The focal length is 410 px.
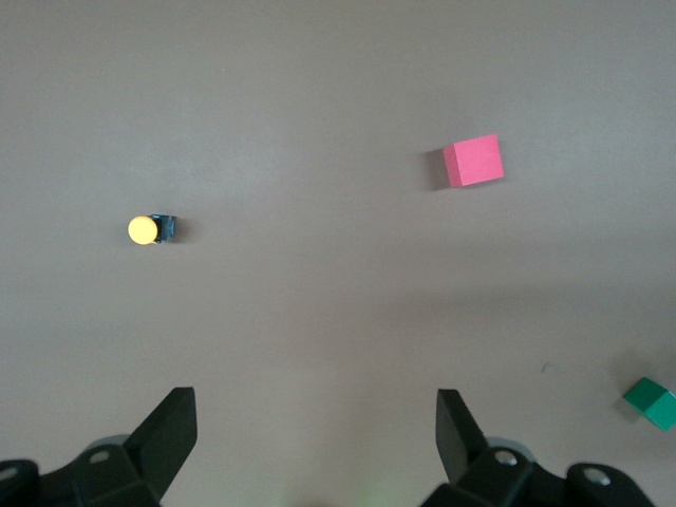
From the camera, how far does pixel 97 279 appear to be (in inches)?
25.21

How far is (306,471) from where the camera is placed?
689mm

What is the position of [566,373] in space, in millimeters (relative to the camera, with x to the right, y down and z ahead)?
(368, 188, 663)

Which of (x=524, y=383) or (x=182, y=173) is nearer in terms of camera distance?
(x=182, y=173)

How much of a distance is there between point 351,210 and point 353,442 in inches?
15.09

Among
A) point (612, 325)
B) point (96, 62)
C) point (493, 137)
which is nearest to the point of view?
point (493, 137)

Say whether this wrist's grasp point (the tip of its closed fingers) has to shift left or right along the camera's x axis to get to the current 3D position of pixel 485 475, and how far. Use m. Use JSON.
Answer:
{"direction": "right", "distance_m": 0.045}

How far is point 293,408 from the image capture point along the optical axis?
672 mm

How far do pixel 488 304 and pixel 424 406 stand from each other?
0.20 metres

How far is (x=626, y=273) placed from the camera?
2.095 ft

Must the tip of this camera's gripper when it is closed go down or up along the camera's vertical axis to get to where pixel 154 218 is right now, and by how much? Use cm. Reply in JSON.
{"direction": "up", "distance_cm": 11.7}

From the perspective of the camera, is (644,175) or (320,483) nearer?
(644,175)

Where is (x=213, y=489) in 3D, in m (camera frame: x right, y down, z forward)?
(-0.218, 0.396, 0.693)

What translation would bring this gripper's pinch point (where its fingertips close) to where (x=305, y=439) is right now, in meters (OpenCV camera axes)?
(-0.049, 0.241, 0.516)

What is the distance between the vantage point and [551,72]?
0.59 metres

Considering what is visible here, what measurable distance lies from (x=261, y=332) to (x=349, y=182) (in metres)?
0.27

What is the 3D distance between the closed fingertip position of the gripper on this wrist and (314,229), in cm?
47.8

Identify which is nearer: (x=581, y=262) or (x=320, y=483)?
(x=581, y=262)

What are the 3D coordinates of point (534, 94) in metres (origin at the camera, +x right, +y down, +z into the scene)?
(0.286, -0.241, 0.599)

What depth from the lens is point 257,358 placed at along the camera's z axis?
65.9 centimetres

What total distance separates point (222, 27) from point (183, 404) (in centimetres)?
60.0

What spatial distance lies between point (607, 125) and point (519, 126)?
0.436 feet

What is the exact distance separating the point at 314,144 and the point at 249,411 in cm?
44.1

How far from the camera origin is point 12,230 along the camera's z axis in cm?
62.9

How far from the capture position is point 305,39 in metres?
0.59

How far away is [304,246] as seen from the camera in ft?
2.08

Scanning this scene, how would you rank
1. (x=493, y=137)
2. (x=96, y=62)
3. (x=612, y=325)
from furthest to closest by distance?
(x=612, y=325) > (x=96, y=62) > (x=493, y=137)
